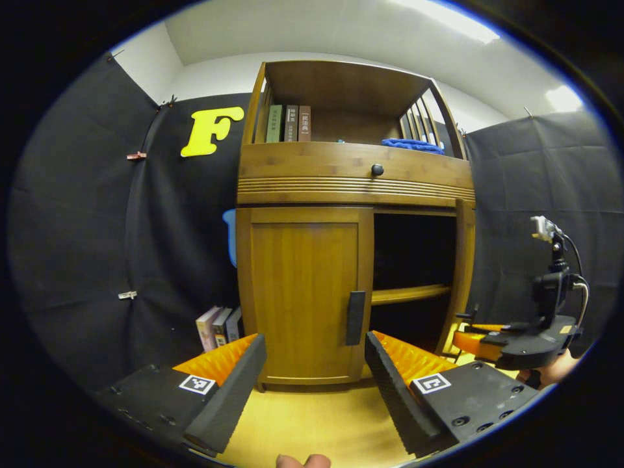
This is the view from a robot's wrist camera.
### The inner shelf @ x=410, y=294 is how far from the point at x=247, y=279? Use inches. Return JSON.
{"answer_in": 14.9}

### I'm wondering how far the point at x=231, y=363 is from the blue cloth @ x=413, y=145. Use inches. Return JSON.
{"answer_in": 25.1}

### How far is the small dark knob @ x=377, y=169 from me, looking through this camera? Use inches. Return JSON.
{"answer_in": 15.2}

